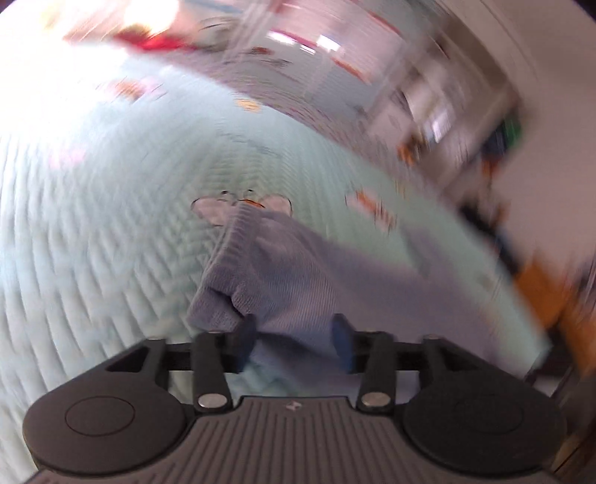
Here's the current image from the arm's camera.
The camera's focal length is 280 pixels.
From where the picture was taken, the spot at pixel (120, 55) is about 47.1 cm away.
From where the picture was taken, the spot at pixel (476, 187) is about 239.9 cm away.
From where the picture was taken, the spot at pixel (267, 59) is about 187.3 cm away.
